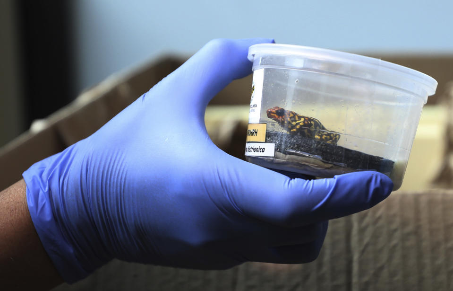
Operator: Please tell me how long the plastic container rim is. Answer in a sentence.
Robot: Judging from the image, the plastic container rim is about 4.1 in long.
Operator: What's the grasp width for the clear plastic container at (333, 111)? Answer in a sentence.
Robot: The real-world width of the clear plastic container at (333, 111) is close to 3.7 in.
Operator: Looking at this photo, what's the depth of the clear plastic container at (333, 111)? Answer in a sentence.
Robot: In this image, the depth of the clear plastic container at (333, 111) is roughly 13.0 in.
